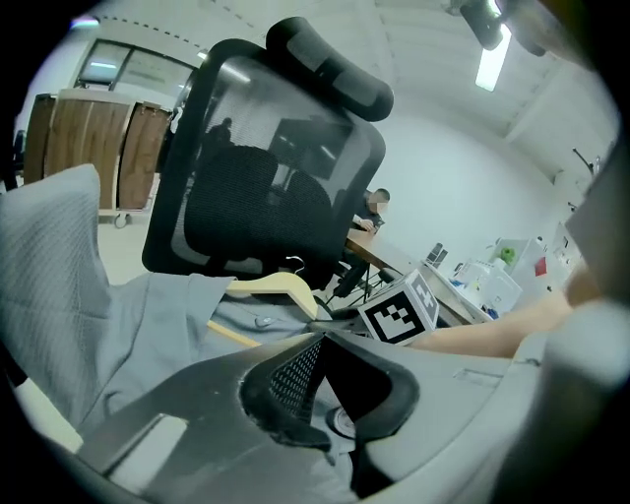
Comparing the surface at (397, 174) with the surface at (288, 181), the nearer to the camera is the surface at (288, 181).
The surface at (406, 210) is at a depth of 1505 mm.
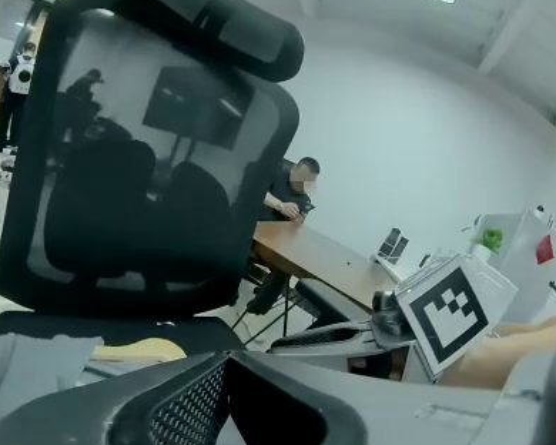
Comparing the surface at (101, 107) with the surface at (310, 52), the nearer to the camera is the surface at (101, 107).
The surface at (100, 178) is at a depth of 234 mm.
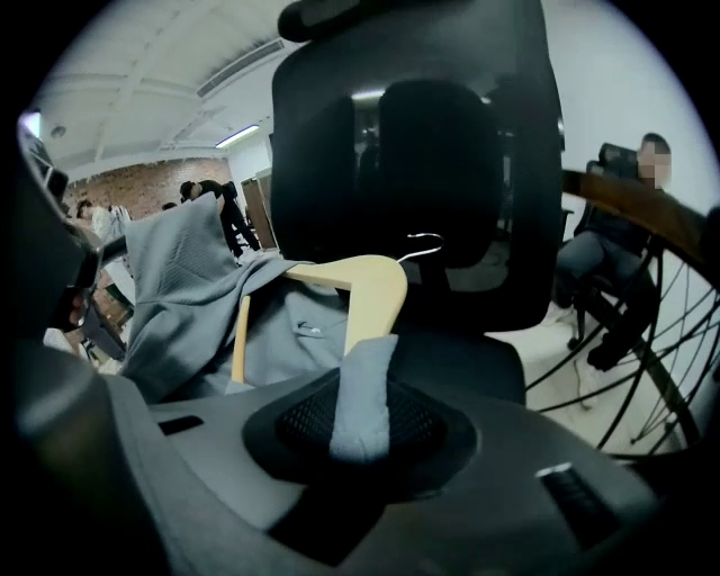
Comparing the surface at (216, 276) with the surface at (266, 277), the nearer to the camera is the surface at (266, 277).
The surface at (340, 145) is at a depth of 201 mm.
